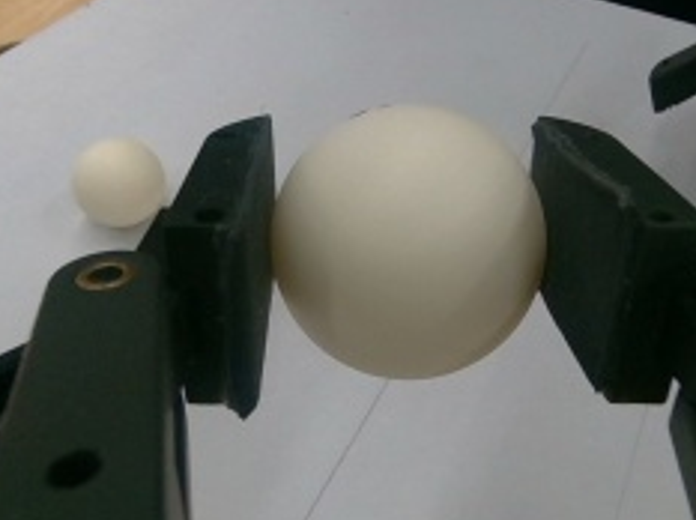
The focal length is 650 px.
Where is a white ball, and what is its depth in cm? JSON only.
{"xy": [117, 174], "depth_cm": 27.6}
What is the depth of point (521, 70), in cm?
40.0
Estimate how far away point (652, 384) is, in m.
0.088
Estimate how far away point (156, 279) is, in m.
0.077
